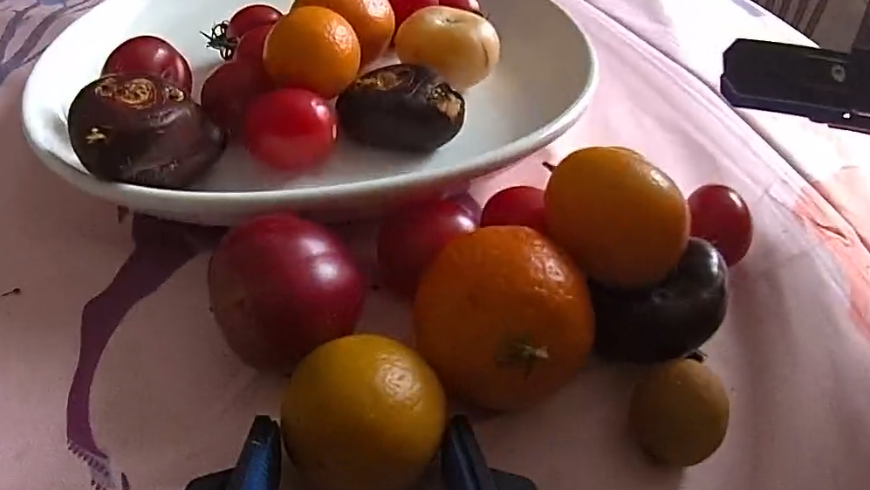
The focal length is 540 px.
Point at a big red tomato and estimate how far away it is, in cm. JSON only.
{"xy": [284, 293], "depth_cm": 12.4}
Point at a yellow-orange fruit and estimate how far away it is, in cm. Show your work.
Location: (361, 414)
Edge pixels: (285, 393), (439, 444)
Apparent size = sqrt((439 - 285)^2 + (444 - 393)^2) = 162 px
True size ≈ 3.5 cm
Distance from the camera = focal length * true size / apparent size = 540 * 3.5 / 162 = 11.7 cm
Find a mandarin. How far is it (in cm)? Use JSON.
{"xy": [501, 314], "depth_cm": 11.4}
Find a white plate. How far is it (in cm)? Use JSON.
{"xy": [576, 73], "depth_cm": 19.3}
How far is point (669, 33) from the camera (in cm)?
29.1
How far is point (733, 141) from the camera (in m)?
0.216
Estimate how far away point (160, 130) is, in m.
0.141
